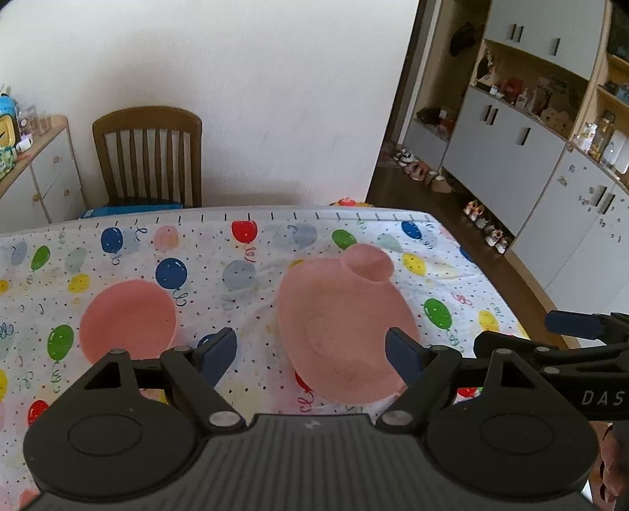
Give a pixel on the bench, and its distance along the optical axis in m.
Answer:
(275, 236), 0.438 m

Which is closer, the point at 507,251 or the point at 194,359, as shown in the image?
the point at 194,359

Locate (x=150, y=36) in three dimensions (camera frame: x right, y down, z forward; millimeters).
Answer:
(-528, -739, 640)

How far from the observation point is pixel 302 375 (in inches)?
10.67

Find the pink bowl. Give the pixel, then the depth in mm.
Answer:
[128, 318], 273 mm

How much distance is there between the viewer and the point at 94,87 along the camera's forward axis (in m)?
0.679

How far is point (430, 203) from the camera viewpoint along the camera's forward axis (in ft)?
7.187

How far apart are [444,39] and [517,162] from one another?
1539 mm

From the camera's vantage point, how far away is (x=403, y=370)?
116mm

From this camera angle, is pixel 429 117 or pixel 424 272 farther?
pixel 429 117

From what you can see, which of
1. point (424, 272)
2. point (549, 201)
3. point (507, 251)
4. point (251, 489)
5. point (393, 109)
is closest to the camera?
point (251, 489)

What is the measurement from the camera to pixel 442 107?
2.285 m

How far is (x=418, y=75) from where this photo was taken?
91.13 inches

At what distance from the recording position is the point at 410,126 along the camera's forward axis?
2.682 m

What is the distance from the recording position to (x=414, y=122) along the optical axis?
260.4cm

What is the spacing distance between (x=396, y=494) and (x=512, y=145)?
230.1cm

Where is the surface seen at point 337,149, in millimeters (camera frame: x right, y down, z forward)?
(108, -473, 1172)

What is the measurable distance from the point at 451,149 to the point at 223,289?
2.503 meters

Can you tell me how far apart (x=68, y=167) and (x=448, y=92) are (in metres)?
3.014
